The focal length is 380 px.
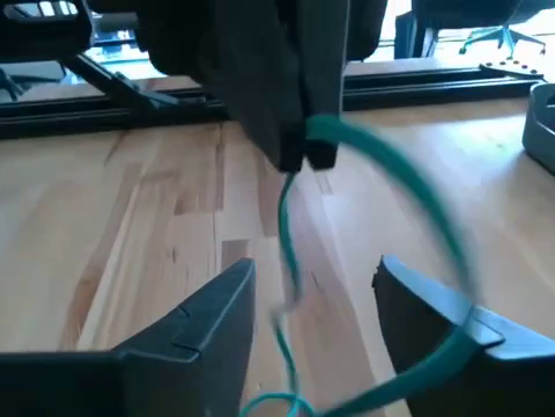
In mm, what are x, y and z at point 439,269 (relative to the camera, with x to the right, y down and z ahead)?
(116, 43, 265)

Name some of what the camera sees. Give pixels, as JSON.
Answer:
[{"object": "teal rubber band", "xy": [393, 174]}]

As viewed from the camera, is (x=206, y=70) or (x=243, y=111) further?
(x=206, y=70)

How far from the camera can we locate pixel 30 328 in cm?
24.3

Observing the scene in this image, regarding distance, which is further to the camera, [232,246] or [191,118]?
[191,118]

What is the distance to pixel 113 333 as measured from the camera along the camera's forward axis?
238mm

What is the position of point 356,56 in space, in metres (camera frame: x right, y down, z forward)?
(0.026, -0.051, 0.125)

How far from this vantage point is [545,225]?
296 mm

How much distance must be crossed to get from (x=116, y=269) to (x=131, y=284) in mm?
23

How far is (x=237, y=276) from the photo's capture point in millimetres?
88

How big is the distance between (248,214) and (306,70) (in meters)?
0.26

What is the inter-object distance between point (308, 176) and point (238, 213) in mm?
83

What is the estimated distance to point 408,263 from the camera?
10.67 inches

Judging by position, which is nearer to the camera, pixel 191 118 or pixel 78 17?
pixel 78 17

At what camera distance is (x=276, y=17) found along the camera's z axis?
0.231 ft

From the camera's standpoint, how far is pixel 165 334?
6.2cm

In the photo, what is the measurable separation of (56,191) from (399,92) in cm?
40.9

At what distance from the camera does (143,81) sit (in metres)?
0.55
